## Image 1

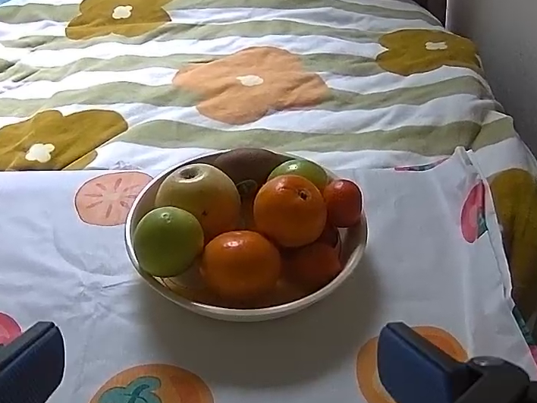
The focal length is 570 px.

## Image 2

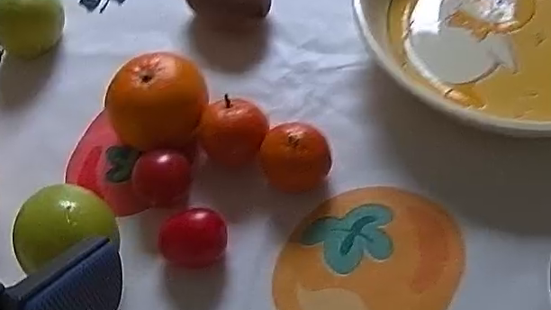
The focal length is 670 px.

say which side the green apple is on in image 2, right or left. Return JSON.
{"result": "left"}

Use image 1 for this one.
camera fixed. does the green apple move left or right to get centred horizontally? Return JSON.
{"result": "right"}

